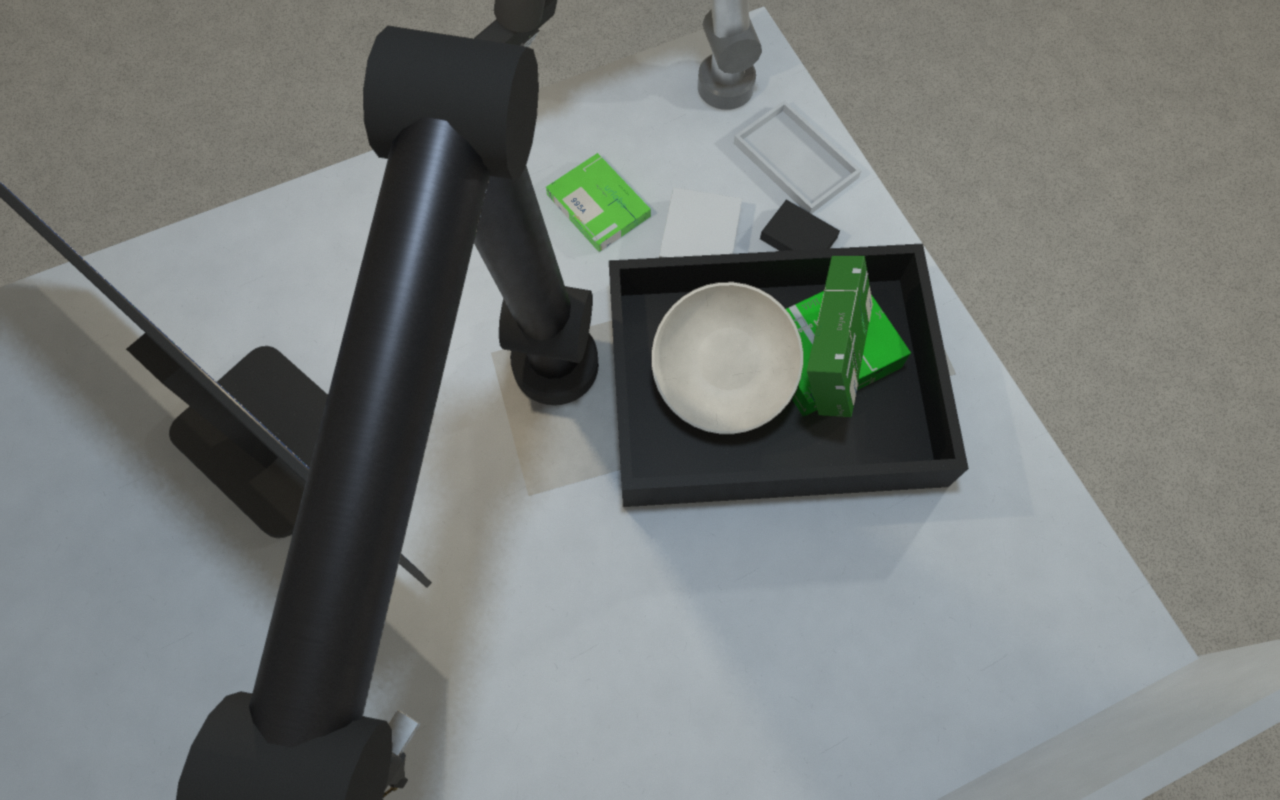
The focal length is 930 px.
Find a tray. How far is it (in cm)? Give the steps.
Position in the image: (797, 157)
Endpoints: (757, 119), (836, 194)
Size in the image = sqrt((836 - 757)^2 + (194 - 119)^2) = 109 px
True size: about 16.1 cm
Distance = focal length * true size / size in the image = 930 * 16.1 / 109 = 137.4 cm
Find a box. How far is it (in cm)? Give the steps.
Position in the image: (840, 336)
Endpoints: (825, 414), (854, 256)
Size in the image = sqrt((854 - 825)^2 + (414 - 256)^2) = 161 px
True size: about 18.9 cm
Distance = focal length * true size / size in the image = 930 * 18.9 / 161 = 109.2 cm
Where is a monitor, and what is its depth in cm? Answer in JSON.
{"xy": [247, 382], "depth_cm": 117.9}
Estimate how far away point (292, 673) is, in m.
0.521
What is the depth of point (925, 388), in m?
1.166
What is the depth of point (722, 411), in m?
1.151
